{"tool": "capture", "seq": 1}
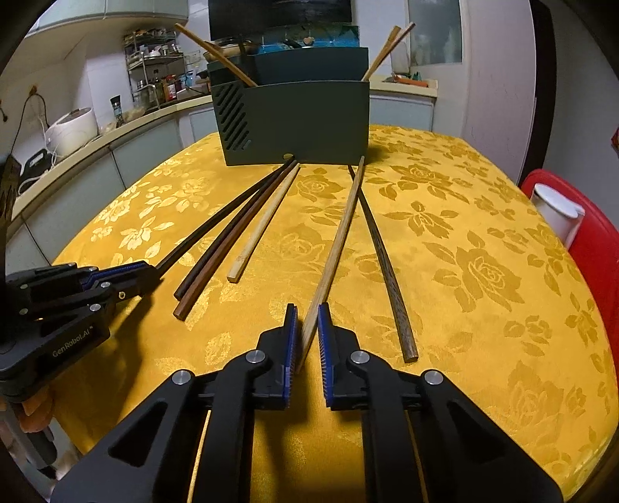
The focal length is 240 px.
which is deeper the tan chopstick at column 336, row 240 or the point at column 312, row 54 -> The point at column 312, row 54.
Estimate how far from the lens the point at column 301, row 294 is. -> Roughly 14.5 cm from the viewpoint.
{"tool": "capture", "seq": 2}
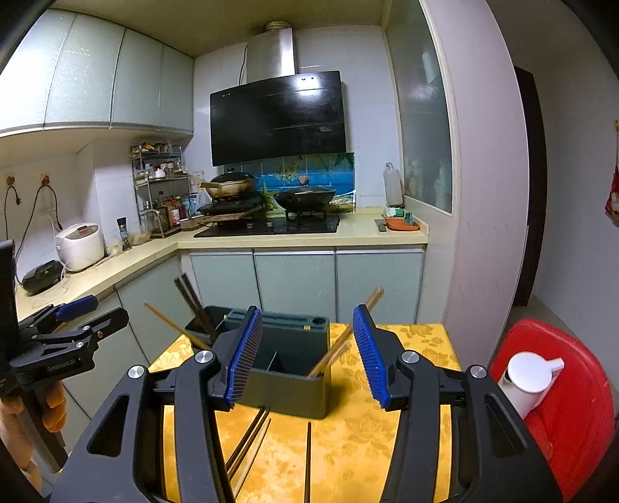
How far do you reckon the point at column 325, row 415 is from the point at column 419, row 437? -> ~35.0 cm
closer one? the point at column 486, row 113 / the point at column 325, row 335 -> Looks like the point at column 325, row 335.
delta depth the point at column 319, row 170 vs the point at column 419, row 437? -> About 138.5 cm.
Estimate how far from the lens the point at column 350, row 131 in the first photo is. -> It's roughly 26.4 cm from the lens.
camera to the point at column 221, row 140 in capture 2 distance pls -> Looks like 132.0 cm.
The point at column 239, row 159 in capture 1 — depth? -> 32.2 cm.
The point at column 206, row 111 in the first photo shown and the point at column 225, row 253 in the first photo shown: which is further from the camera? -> The point at column 206, row 111 in the first photo shown, by depth.
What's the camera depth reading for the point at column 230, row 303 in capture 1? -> 14.2 cm, roughly.
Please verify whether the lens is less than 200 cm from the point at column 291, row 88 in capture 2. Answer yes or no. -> Yes.
